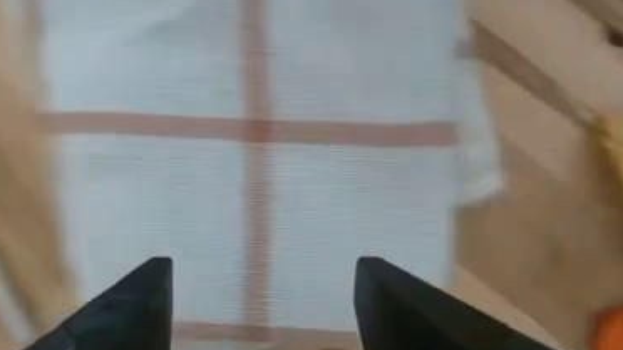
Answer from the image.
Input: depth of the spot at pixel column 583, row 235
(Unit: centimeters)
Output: approx. 20.2 centimeters
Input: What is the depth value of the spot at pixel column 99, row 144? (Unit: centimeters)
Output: approx. 17.7 centimeters
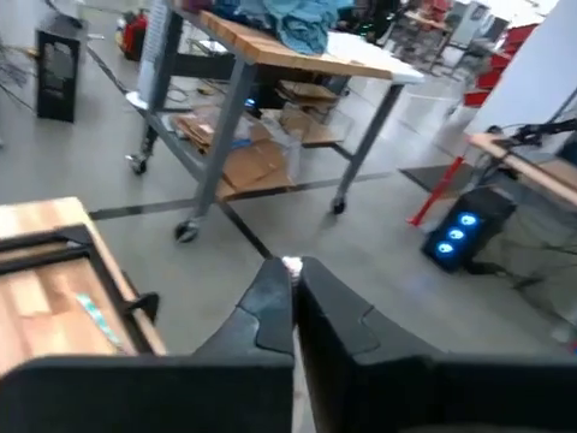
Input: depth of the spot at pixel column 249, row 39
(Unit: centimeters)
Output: approx. 147.2 centimeters
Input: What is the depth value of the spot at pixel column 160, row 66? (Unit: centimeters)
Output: approx. 189.6 centimeters
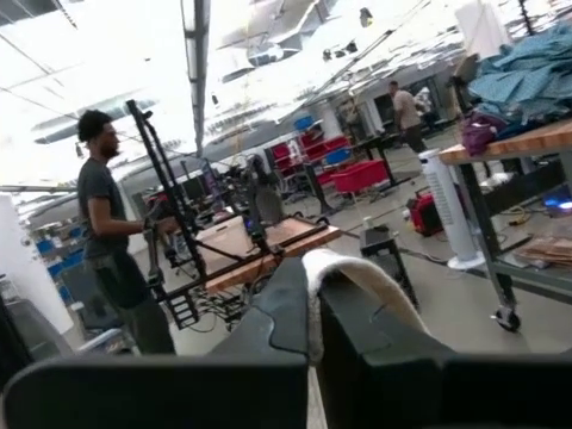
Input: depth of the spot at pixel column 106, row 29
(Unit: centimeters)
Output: approx. 338.1 centimeters
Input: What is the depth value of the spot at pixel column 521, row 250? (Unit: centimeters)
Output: approx. 186.4 centimeters
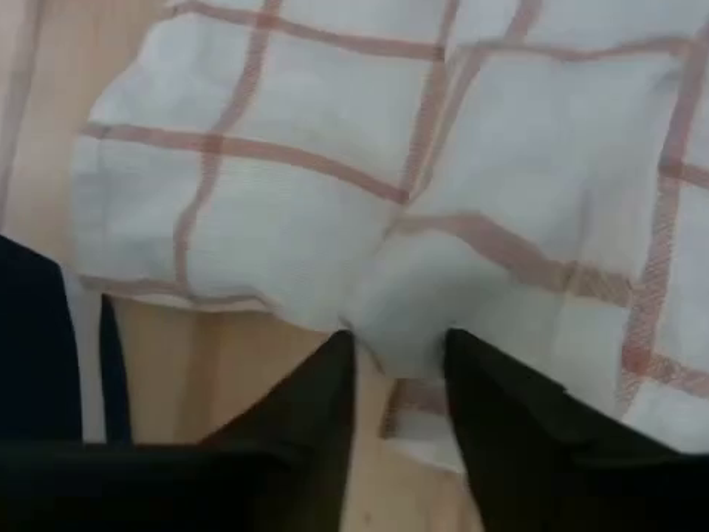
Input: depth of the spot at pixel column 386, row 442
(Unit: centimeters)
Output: approx. 16.7 centimeters
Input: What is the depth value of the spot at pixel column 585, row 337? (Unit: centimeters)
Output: approx. 13.6 centimeters
